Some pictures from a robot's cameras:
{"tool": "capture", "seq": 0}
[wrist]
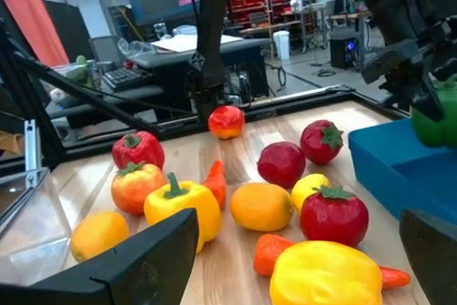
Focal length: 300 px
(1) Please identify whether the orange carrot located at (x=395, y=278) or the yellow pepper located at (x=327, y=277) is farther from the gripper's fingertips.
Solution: the orange carrot
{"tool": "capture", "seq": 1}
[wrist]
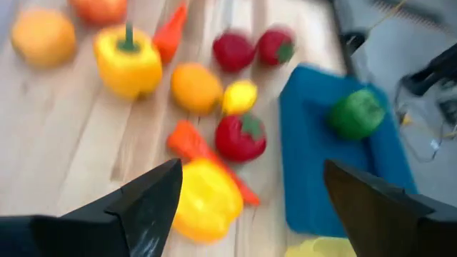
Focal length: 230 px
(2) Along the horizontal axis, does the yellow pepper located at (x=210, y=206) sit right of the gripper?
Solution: no
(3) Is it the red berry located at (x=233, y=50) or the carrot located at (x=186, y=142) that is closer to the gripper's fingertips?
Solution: the carrot
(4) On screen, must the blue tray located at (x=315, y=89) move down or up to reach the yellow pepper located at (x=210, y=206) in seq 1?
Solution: down
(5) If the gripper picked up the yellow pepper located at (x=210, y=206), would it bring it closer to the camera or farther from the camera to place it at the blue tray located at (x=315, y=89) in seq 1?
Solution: farther
